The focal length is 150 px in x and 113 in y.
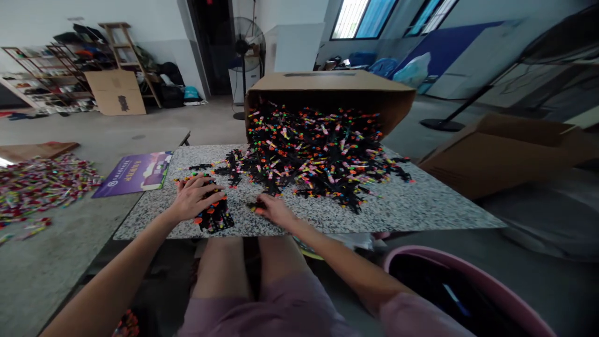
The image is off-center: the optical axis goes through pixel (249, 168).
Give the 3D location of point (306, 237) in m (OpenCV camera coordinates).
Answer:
(0.129, 0.209, 0.333)

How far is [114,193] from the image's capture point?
1.775 feet

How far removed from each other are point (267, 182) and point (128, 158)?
712 millimetres

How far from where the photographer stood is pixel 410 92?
0.458 metres

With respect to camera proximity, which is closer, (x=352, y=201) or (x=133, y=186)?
(x=352, y=201)

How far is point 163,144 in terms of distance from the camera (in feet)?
2.759

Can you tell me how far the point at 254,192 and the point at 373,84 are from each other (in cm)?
64.7

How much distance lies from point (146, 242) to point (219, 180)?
1.184 ft

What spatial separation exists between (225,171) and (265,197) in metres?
0.252

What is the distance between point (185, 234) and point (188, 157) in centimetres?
45.8

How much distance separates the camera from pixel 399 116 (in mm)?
535

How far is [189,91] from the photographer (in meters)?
2.682

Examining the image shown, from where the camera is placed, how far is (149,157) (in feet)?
2.383

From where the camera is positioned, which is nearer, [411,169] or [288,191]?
[288,191]

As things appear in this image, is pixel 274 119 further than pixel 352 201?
Yes

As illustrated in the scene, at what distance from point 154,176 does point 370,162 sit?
0.892m

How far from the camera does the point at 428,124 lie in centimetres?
210.3

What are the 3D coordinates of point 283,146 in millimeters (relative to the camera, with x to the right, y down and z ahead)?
(131, -114, 571)

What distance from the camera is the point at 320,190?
0.488 meters

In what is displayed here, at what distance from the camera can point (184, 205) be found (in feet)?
0.926

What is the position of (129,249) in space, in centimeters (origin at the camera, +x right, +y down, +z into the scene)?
(-19.2, 17.0, 23.2)
